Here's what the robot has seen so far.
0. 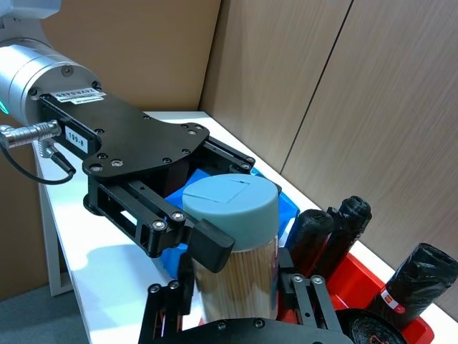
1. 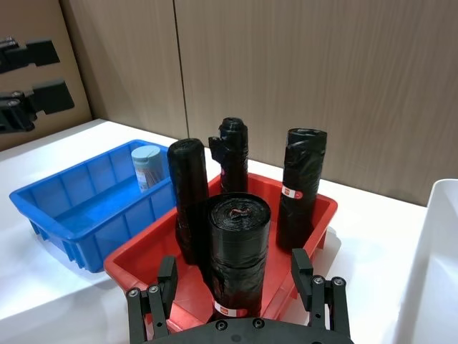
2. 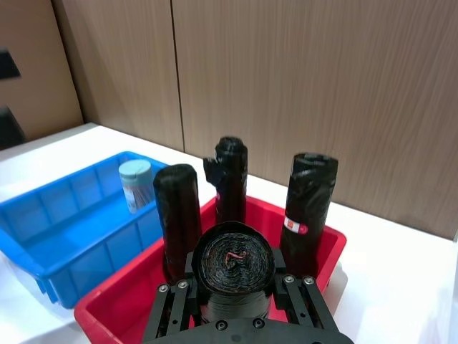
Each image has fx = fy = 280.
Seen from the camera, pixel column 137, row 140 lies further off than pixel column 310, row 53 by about 0.317 meters.
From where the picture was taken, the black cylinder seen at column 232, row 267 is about 0.141 meters away.
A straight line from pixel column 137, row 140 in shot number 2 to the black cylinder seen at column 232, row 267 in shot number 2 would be 0.655 meters long.
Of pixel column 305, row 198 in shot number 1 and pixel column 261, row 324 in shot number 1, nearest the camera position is pixel column 261, row 324 in shot number 1.
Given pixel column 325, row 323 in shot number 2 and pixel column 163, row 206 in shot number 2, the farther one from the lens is pixel column 163, row 206 in shot number 2.
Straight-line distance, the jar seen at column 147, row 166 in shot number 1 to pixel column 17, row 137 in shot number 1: 0.500 meters.
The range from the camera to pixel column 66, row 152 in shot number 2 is 0.681 meters.
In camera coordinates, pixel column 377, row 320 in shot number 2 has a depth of 0.312 meters.
